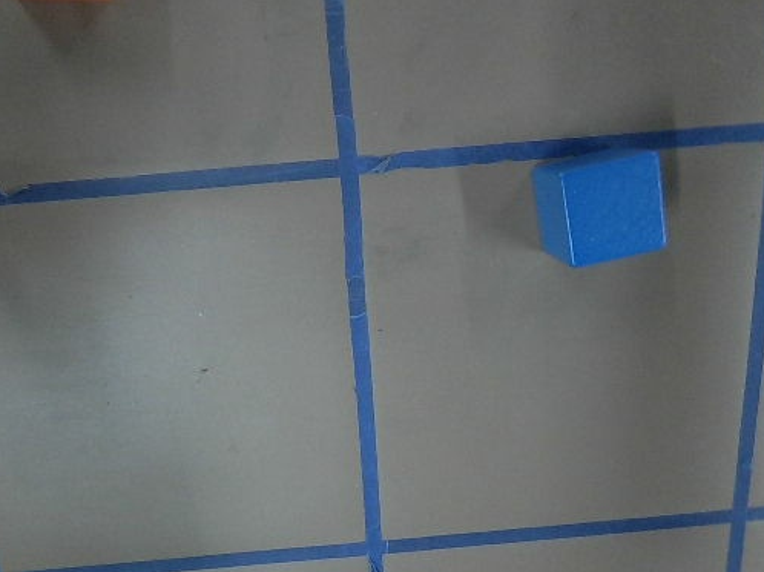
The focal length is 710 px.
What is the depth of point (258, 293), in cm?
40.8
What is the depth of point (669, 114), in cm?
38.6
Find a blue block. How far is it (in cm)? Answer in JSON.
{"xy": [602, 203], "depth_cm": 34.9}
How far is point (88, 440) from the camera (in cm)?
43.1
